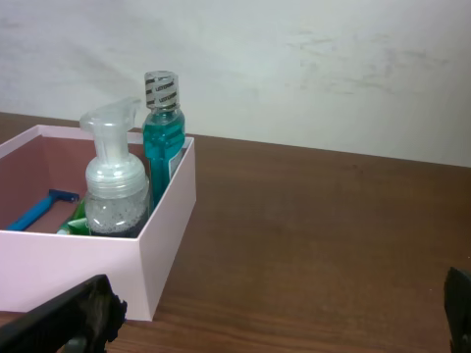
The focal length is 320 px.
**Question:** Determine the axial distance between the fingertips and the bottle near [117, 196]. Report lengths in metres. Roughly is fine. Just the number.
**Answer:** 0.13

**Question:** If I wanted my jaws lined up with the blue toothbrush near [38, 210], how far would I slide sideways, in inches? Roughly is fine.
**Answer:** left by 11

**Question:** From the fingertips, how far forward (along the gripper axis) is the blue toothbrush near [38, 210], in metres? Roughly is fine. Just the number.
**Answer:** 0.25

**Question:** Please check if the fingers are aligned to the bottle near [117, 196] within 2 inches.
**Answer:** nope

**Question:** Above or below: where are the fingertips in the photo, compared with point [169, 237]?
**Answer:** below

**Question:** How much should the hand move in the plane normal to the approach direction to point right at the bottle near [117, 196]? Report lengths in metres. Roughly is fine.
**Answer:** left by 0.11, then down by 0.04

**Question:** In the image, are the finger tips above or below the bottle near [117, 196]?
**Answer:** below

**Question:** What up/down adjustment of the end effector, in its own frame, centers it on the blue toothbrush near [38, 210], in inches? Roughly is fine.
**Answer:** down by 5

